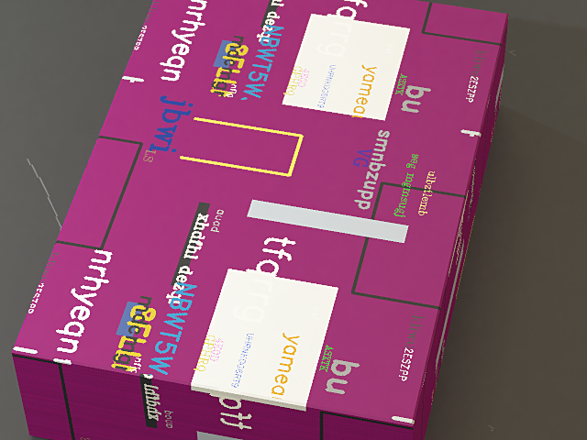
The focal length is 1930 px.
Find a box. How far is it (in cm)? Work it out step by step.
Position in the image: (269, 225)
Edges: (81, 182), (462, 268)
Span in pixels = √((462 − 81)² + (268 − 182)²) = 391 px
Real span ≈ 16.4 cm
Distance = focal length × real span ÷ span in pixels = 1930 × 16.4 ÷ 391 = 81.0 cm
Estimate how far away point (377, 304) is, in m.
0.754
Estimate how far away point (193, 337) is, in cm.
74.5
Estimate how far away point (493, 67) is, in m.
0.836
